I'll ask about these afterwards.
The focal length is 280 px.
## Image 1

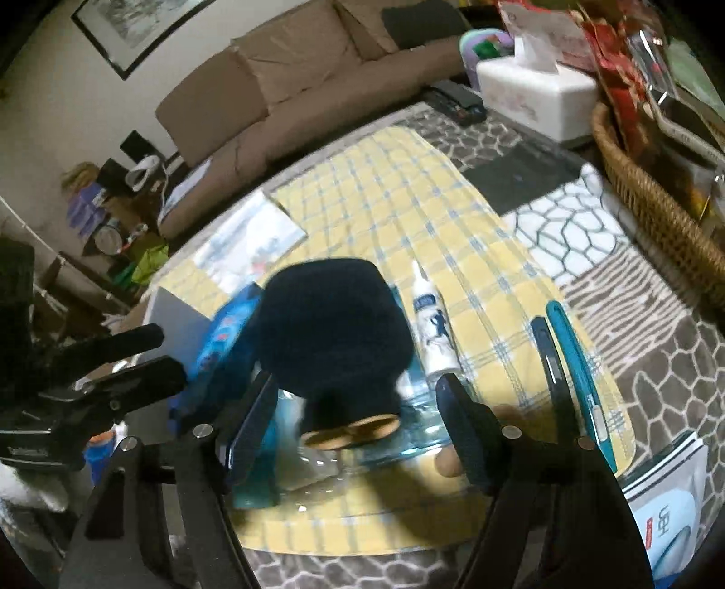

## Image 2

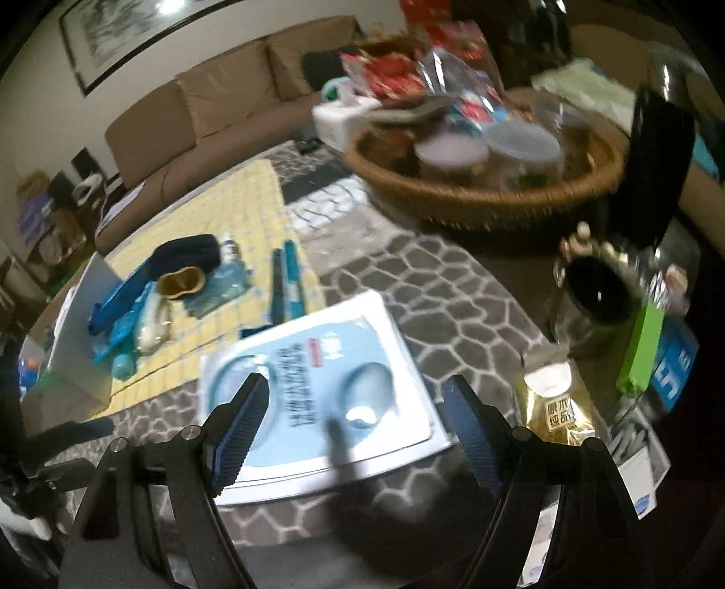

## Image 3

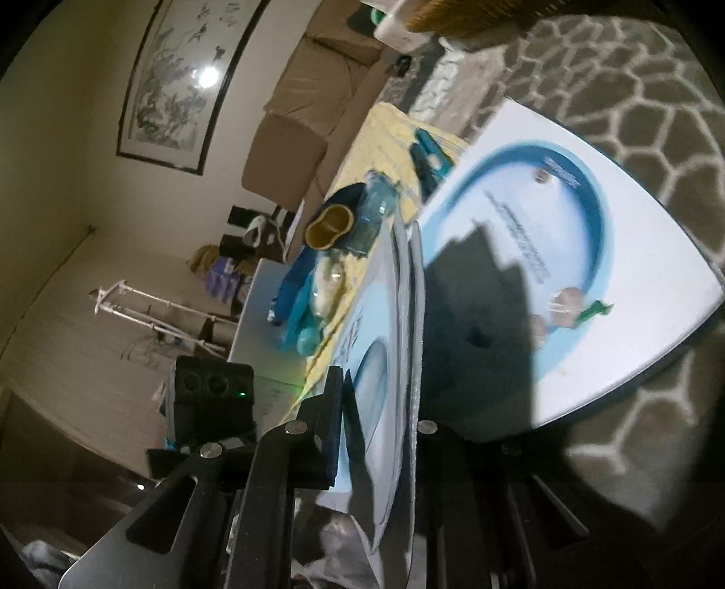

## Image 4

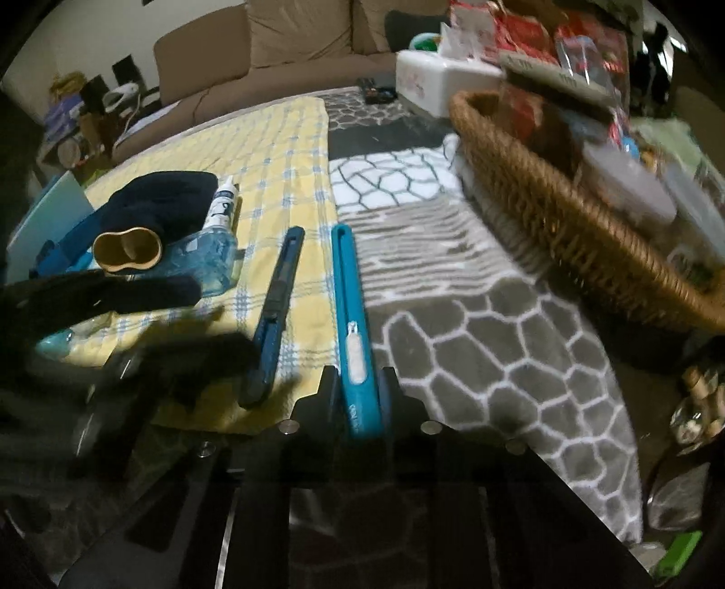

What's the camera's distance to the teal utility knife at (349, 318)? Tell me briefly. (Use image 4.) 14.0 cm, roughly.
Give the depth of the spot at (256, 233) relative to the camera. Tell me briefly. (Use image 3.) Estimated at 163.9 cm.
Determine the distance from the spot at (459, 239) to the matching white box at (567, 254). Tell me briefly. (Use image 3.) About 6.1 cm apart.
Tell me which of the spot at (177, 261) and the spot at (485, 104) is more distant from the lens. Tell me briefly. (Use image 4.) Looks like the spot at (485, 104).
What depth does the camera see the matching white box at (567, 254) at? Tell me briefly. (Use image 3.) Depth: 6.6 cm.
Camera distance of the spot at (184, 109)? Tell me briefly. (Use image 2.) 109.6 cm from the camera.
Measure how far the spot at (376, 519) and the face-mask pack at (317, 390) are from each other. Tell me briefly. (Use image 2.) Close to 10.1 cm.
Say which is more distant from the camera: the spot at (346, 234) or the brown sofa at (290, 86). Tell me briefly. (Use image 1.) My answer is the brown sofa at (290, 86).
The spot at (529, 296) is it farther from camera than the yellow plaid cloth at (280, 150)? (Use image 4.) no
